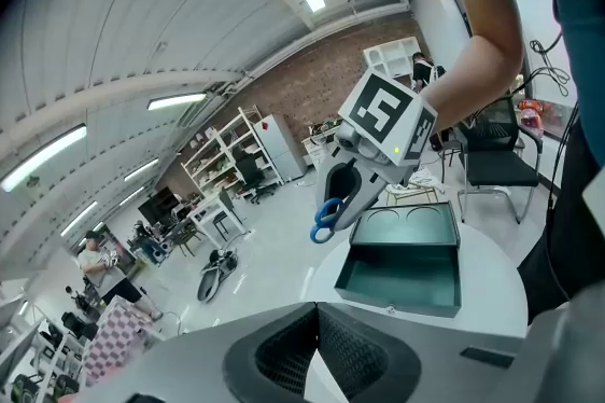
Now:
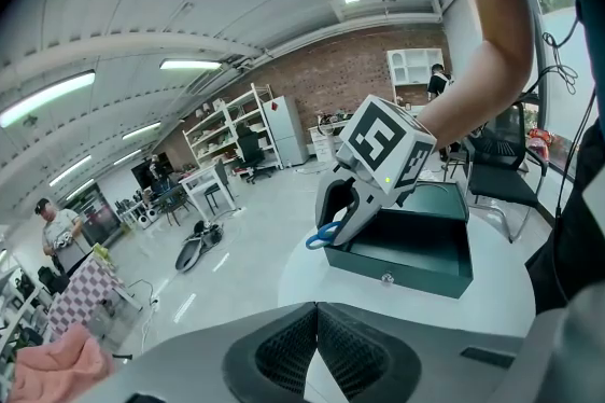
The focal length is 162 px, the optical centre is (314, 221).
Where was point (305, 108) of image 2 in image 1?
[294, 121]
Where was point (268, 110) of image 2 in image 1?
[259, 130]
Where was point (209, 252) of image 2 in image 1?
[227, 279]
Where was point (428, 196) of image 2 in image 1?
[422, 222]
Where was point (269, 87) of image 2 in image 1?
[256, 108]
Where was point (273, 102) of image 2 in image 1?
[263, 122]
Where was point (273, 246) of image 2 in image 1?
[288, 264]
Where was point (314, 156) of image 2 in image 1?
[312, 166]
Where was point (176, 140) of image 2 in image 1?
[176, 173]
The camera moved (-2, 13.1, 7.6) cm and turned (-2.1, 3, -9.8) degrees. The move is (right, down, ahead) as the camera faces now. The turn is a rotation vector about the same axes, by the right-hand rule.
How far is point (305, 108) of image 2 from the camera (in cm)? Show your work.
In image 1: (294, 121)
Lens distortion: too large to triangulate
Estimated depth: about 559.7 cm
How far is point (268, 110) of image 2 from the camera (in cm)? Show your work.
In image 1: (259, 130)
Lens distortion: too large to triangulate
Estimated depth: about 504.9 cm
